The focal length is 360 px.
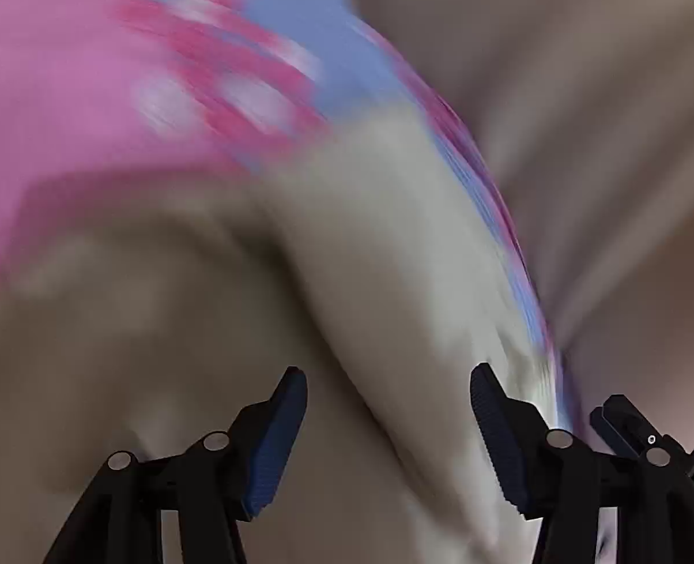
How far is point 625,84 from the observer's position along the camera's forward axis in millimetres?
203

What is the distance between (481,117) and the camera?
31.1cm

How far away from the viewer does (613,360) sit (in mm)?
322

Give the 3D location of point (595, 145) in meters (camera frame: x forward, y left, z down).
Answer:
(0.256, -0.231, -0.132)

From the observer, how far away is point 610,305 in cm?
31.2

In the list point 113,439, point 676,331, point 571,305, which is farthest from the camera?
point 571,305

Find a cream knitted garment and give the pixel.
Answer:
(330, 262)

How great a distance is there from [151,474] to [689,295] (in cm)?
41.8

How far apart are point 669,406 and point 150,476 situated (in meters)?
0.470

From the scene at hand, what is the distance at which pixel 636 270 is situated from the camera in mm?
274

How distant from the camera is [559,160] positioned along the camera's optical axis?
0.290m

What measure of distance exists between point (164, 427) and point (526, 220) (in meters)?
0.375

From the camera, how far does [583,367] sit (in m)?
0.361

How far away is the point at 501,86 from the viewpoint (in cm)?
27.9

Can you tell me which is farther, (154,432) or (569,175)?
(569,175)

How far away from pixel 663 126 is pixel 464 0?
0.714ft

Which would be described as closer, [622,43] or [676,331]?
[622,43]

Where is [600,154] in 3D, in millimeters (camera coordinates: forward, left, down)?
(257, -236, -123)
